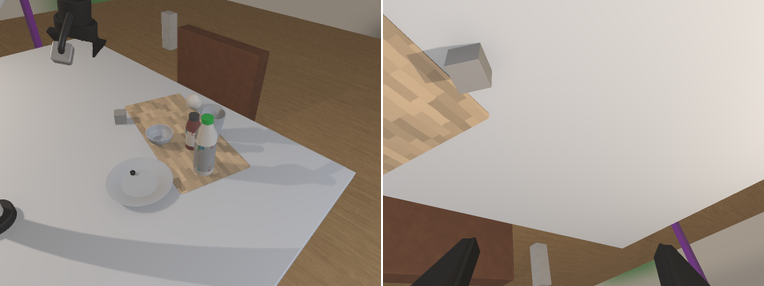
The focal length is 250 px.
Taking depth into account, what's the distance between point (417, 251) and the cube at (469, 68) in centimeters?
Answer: 129.7 centimetres
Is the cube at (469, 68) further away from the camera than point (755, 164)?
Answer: no
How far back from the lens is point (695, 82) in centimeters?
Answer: 39.4 centimetres
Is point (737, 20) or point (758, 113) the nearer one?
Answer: point (737, 20)
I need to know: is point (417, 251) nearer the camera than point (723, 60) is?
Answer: no
